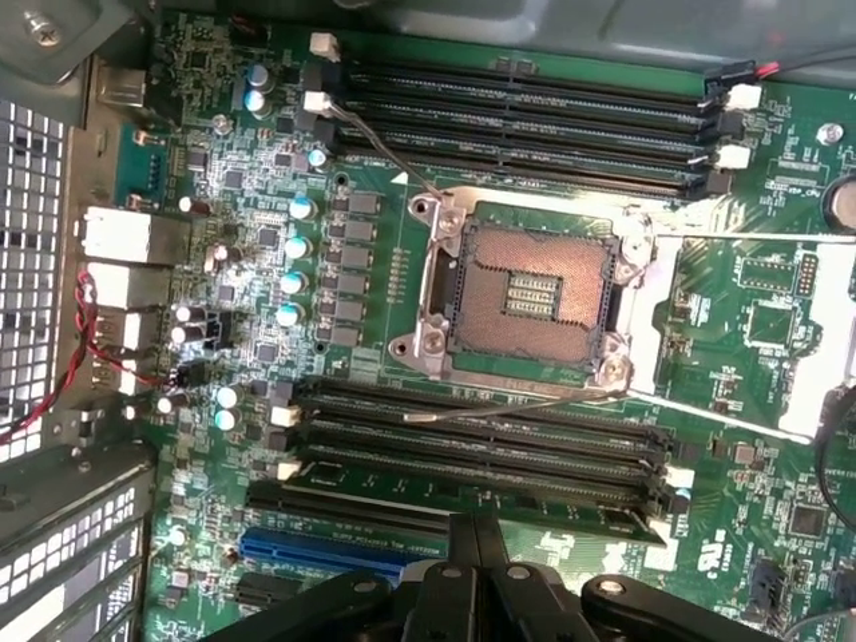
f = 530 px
Q: Estimate how far from the lens the ram is. Report lengths in millimetres.
A: 206
Q: Ignore everything else; how wide is the bare processor socket, in millimetres?
A: 57
